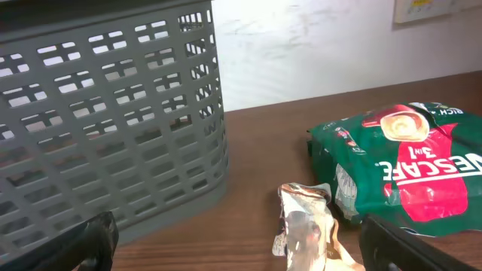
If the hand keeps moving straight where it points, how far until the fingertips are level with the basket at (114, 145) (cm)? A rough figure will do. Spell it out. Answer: Fourteen centimetres.
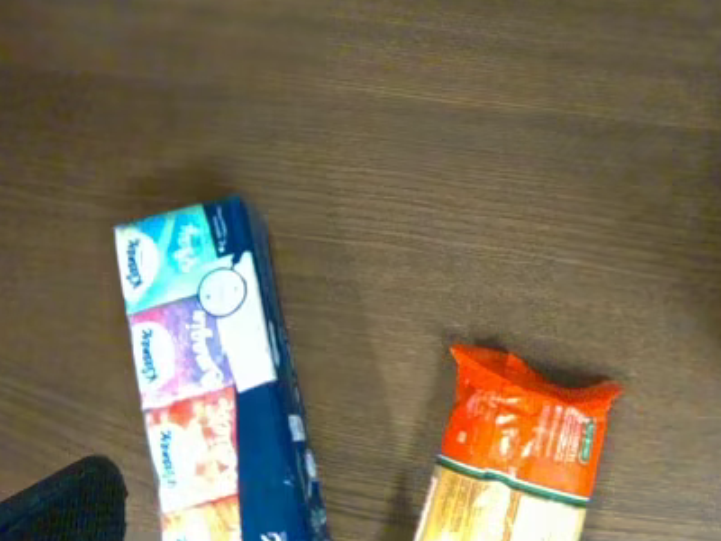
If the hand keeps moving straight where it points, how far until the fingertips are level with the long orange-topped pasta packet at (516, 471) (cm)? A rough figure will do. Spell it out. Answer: Sixteen centimetres.
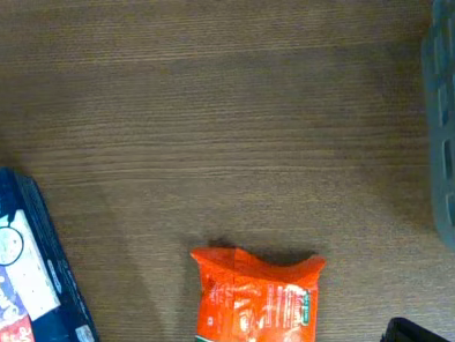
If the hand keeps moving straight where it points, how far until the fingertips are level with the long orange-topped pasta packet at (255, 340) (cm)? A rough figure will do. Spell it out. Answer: Twelve centimetres.
